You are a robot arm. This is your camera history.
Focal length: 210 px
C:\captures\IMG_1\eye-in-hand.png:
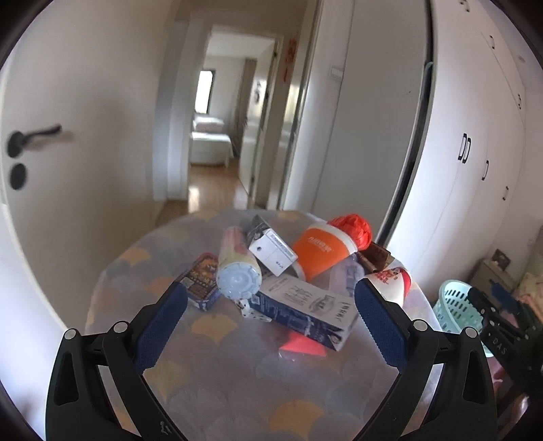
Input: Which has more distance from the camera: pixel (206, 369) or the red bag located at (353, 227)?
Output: the red bag located at (353, 227)
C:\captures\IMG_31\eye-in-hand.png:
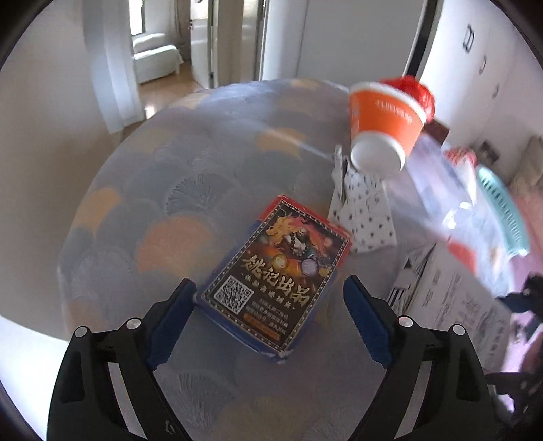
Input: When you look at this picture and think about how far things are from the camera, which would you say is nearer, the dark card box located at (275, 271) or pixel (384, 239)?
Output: the dark card box located at (275, 271)
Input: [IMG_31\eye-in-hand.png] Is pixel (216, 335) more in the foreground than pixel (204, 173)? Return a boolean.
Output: true
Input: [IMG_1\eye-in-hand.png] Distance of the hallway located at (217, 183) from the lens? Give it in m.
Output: 2.952 m
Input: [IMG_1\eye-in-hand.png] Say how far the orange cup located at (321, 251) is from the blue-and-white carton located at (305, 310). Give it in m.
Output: 0.121 m
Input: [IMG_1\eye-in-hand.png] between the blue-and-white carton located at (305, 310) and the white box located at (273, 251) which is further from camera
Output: the white box
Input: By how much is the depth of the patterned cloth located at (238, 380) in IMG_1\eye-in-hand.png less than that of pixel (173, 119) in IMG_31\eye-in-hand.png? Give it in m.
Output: 0.049 m
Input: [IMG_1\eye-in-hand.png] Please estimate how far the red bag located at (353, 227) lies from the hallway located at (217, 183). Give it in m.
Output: 2.827 m
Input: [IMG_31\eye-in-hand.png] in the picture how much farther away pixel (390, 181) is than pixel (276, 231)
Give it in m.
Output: 0.075 m
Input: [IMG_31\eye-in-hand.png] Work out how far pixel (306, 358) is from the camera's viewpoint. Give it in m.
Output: 0.111 m
